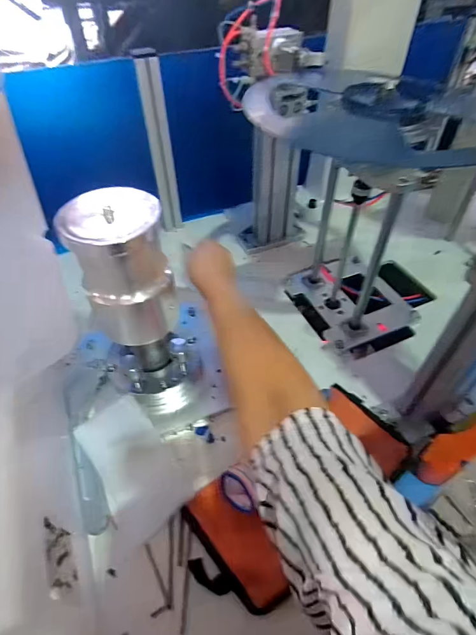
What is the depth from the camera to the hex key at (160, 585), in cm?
41.0
